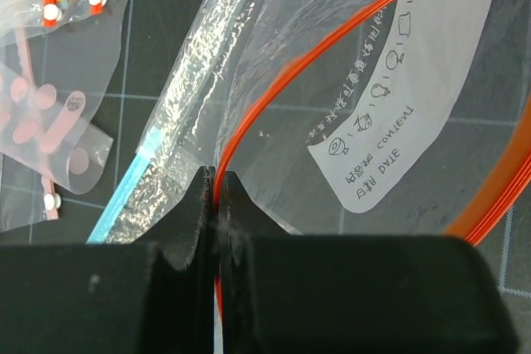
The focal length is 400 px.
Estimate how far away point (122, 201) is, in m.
0.37
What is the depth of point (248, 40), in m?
0.32
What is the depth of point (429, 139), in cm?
27.1
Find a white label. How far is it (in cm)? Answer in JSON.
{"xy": [400, 115], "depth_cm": 28.0}
